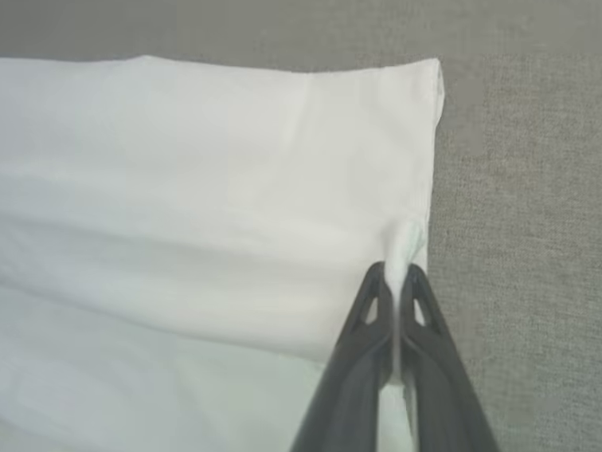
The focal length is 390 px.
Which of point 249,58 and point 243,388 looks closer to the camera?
point 243,388

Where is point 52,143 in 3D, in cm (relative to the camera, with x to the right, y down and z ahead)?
(-12.8, -4.3, 23.2)

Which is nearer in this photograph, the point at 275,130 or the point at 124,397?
the point at 124,397

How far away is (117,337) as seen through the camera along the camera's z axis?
18.0 centimetres

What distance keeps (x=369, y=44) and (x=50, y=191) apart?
0.615 ft

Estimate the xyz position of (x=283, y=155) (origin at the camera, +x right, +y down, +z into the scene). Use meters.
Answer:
(-0.007, -0.033, 0.193)

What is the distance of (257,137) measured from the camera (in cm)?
20.1

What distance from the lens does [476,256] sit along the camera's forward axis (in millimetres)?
165

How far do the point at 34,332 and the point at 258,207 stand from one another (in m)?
0.11

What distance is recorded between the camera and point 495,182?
0.18 m

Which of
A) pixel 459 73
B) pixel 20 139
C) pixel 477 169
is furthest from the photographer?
pixel 20 139

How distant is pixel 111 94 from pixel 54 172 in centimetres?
5.0

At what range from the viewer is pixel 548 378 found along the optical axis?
5.48 inches

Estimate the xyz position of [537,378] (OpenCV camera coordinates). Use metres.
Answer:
(0.094, 0.061, 0.140)

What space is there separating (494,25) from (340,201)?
154mm

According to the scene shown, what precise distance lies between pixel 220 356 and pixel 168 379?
0.071 ft

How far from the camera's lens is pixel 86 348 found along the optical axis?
0.18 m

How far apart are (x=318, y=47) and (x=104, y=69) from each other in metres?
0.12

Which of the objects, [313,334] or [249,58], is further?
[249,58]

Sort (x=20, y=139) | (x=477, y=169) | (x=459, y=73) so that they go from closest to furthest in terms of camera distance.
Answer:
(x=477, y=169) → (x=459, y=73) → (x=20, y=139)

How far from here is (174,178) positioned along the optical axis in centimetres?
20.4

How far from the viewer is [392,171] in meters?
0.17

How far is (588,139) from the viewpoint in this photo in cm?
17.4
